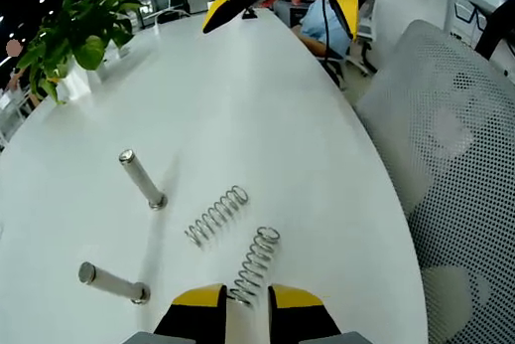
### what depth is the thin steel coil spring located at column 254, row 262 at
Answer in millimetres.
About 135 mm.

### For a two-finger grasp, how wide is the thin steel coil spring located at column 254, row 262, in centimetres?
About 1.8 cm.

